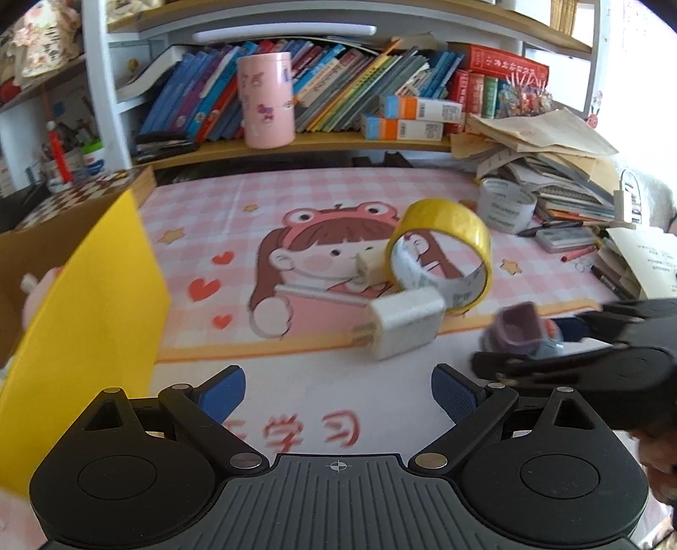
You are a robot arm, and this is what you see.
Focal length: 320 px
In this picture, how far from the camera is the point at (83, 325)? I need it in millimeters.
Its depth is about 130 millimeters.
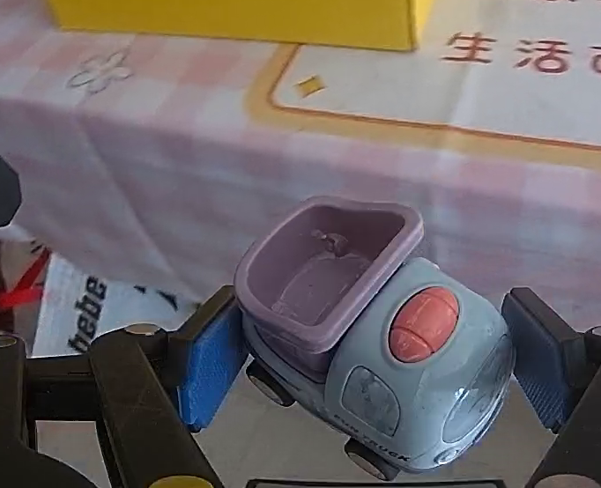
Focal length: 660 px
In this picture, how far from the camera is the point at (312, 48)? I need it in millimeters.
Its depth is about 330 millimeters.
